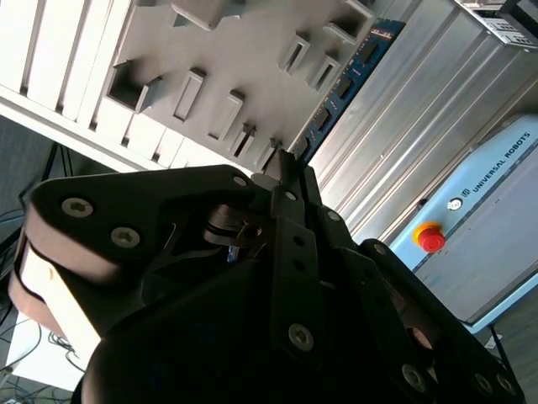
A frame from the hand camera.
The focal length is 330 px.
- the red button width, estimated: 2.8 cm.
